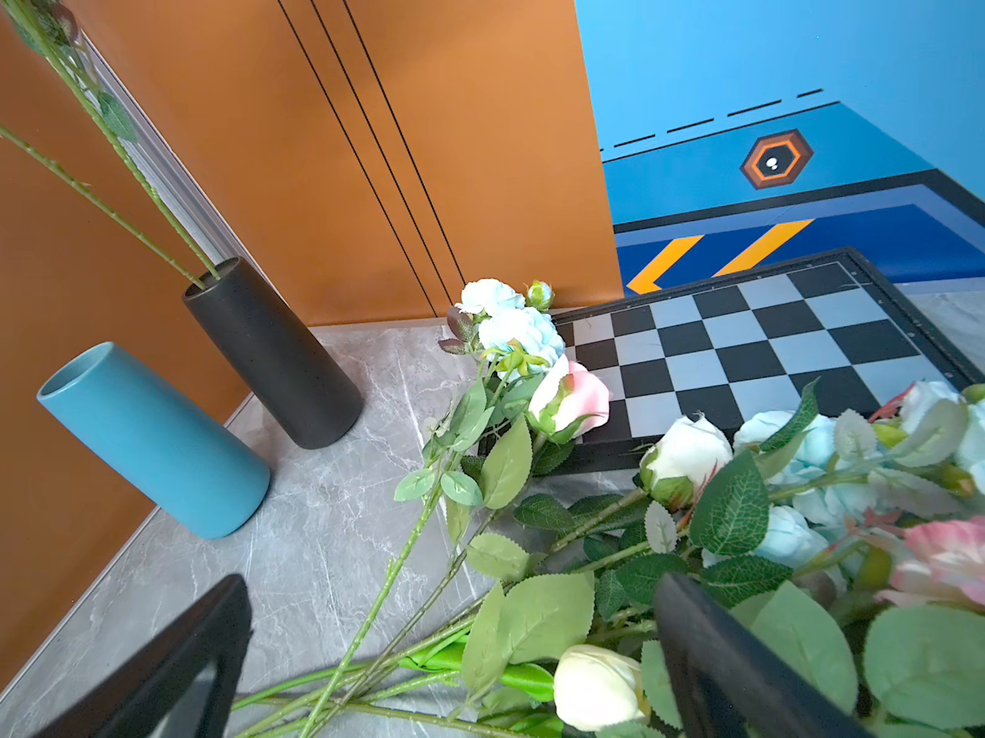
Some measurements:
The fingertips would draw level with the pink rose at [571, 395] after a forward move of 19.5 cm.
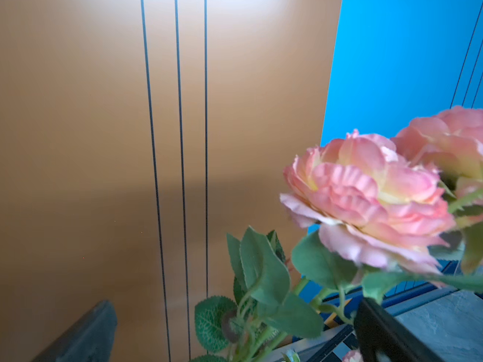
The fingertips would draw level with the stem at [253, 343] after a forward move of 2.5 cm.
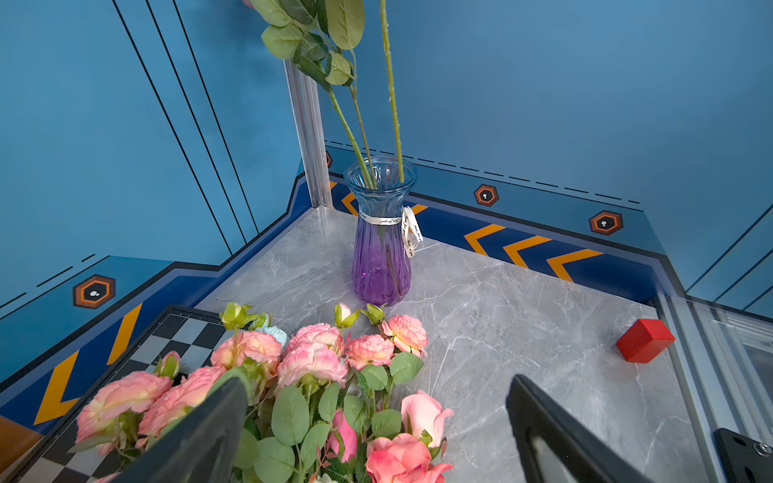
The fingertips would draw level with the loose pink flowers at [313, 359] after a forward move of 13.8 cm.
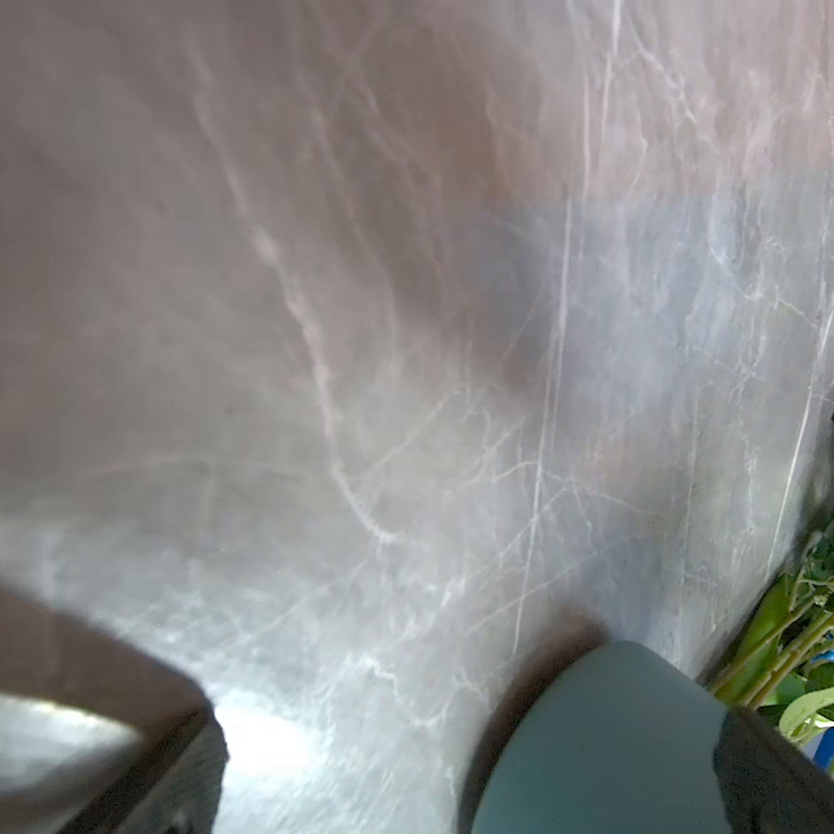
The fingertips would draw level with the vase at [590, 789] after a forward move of 2.3 cm.
